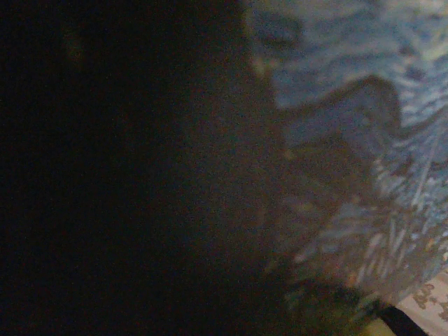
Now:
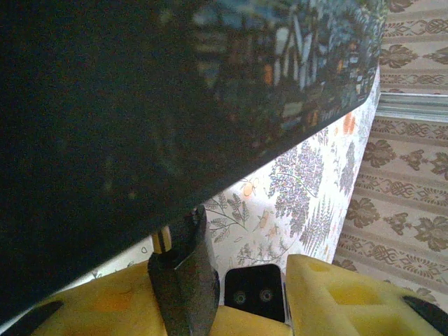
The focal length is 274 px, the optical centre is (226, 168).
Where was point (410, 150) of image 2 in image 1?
out of view
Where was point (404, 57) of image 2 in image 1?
out of view
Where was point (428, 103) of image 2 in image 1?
out of view
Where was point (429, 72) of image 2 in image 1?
out of view
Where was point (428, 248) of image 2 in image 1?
out of view
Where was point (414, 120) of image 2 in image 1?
out of view
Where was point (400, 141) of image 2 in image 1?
out of view
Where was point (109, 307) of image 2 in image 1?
on the gripper
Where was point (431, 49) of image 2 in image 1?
out of view
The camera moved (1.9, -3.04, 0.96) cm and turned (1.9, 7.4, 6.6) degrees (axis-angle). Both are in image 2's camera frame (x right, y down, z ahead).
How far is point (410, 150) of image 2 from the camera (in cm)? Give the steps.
Same point in image 1: out of view, so can't triangulate
Depth ~ 59.0 cm
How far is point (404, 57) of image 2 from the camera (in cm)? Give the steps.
Same point in image 1: out of view, so can't triangulate
Depth ~ 49.4 cm
